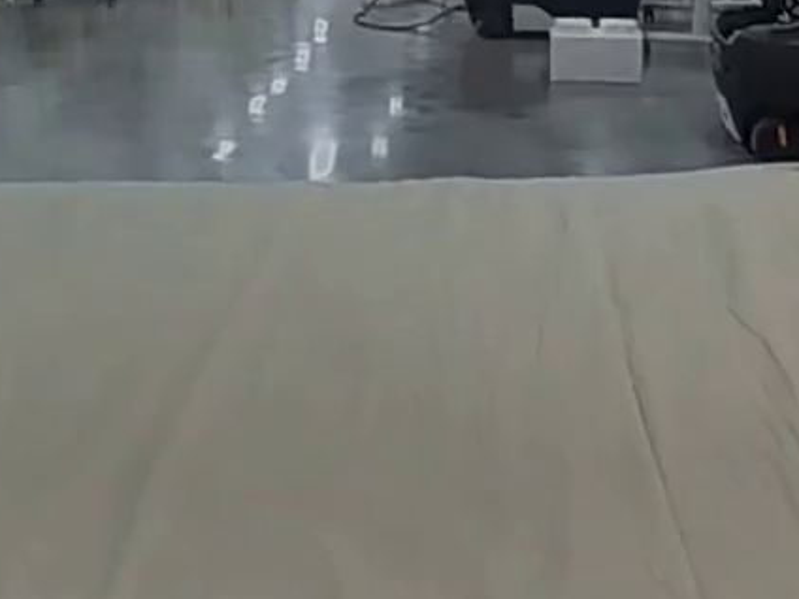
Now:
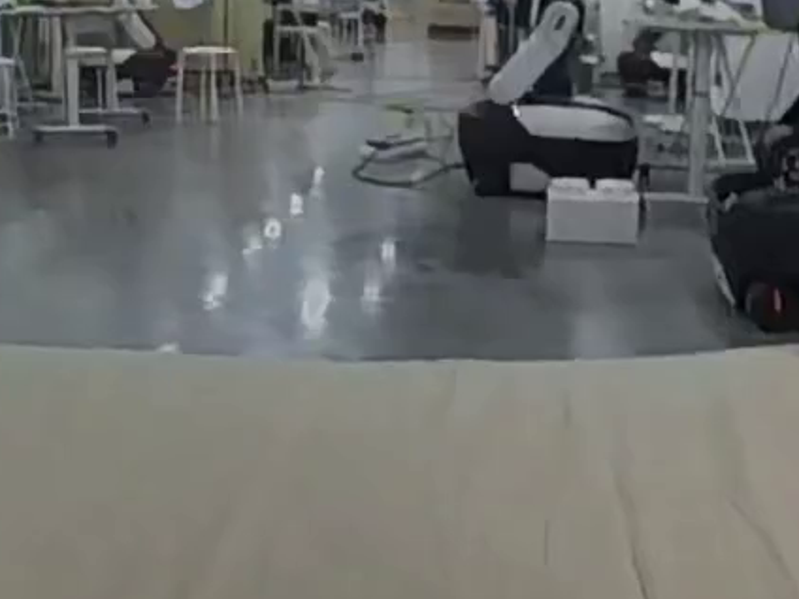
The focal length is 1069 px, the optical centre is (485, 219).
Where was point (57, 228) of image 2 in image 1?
[61, 88]
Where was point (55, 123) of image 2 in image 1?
out of view
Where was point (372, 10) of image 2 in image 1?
out of view
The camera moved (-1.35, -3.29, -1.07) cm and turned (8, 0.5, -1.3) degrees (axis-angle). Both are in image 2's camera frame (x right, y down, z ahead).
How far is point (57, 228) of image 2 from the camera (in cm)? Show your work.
Same point in image 1: (61, 88)
Lens distortion: too large to triangulate
Depth ≈ 379.0 cm
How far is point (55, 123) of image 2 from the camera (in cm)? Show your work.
Same point in image 1: out of view, so can't triangulate
Depth ≈ 580.9 cm
